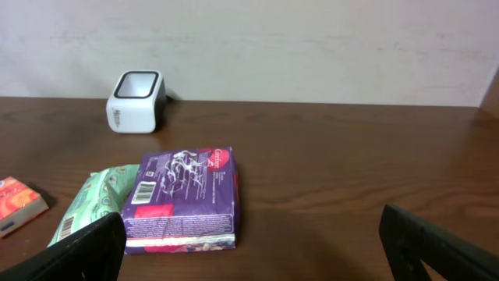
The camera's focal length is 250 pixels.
If a person looks straight into the lens, is the purple pack at (181, 209) on their left side relative to the orange Kleenex tissue pack at (23, 205)?
[A] yes
[B] no
A

If the robot pushed the purple pack at (181, 209) sideways toward the orange Kleenex tissue pack at (23, 205), would it push to the left or right, as seen by the camera?
[A] left
[B] right
A

